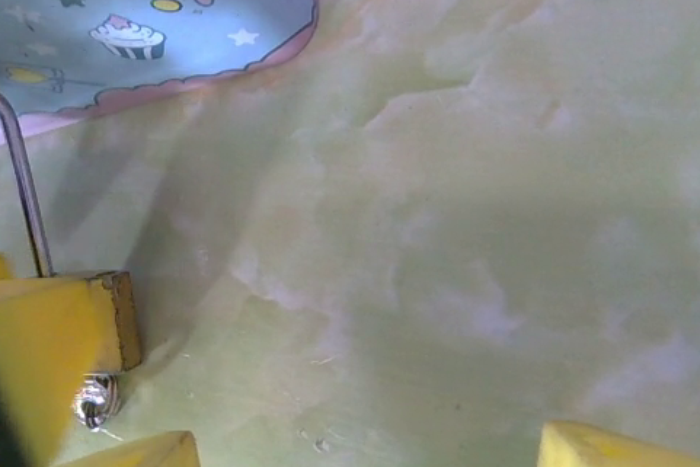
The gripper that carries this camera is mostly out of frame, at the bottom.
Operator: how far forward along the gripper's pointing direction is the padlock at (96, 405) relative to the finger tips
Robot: 52 mm
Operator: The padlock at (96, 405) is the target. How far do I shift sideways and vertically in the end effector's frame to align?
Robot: left: 74 mm / down: 37 mm
